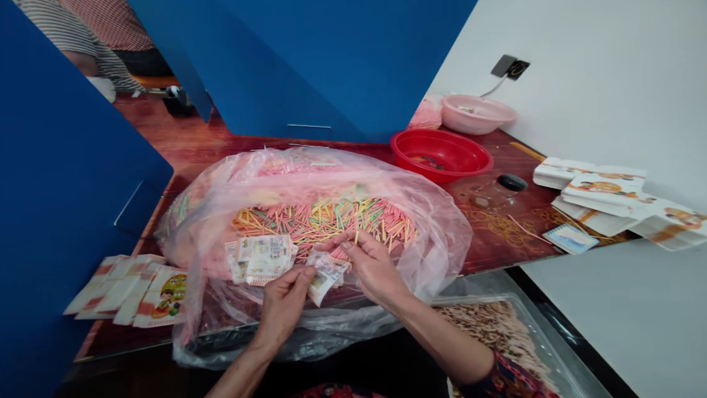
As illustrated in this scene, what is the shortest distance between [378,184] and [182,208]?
409mm

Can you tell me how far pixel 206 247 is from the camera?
0.30 meters

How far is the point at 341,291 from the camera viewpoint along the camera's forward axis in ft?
1.20

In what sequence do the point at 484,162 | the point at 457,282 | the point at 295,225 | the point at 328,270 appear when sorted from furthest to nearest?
the point at 457,282 → the point at 484,162 → the point at 295,225 → the point at 328,270

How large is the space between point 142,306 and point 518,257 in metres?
0.74

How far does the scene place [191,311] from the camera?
272 mm

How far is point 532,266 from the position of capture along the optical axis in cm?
109.4

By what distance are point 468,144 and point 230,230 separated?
76.6 cm

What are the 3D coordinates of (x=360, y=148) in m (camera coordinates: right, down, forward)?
(0.025, -0.250, 0.757)

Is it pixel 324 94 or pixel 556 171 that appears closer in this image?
pixel 324 94

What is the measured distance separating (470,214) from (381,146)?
0.44 meters

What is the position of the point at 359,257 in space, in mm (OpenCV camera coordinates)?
(8, 105, 266)

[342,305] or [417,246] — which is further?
[417,246]

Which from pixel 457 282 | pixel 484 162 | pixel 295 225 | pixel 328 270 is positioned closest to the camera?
pixel 328 270

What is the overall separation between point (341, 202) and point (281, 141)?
1.384 ft

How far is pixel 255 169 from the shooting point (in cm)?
41.9

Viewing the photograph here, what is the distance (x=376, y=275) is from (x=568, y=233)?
2.112 ft

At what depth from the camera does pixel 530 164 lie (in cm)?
86.4

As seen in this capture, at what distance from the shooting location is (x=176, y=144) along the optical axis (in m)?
0.61

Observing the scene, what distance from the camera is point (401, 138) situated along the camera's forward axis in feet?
2.15

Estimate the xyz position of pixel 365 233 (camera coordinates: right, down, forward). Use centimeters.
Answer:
(1.6, 6.8, 28.9)

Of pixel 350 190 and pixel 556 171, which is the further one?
pixel 556 171

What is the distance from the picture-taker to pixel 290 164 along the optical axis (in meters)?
0.47
